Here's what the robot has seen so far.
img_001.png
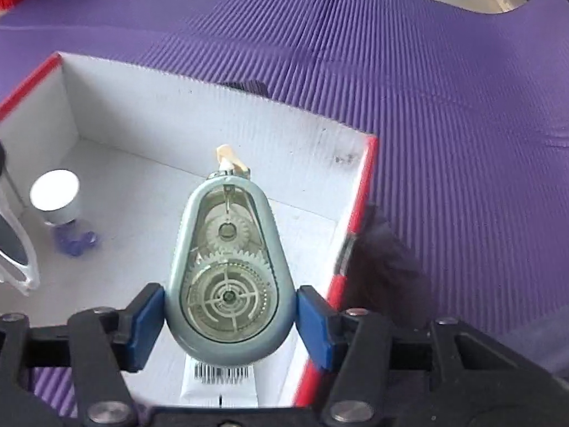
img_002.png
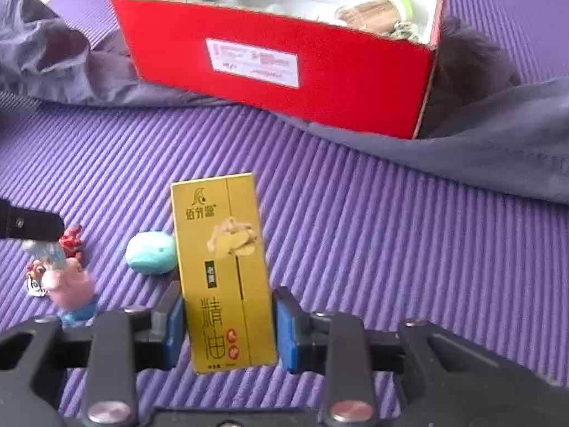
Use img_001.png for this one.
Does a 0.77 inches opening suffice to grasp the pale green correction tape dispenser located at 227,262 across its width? nope
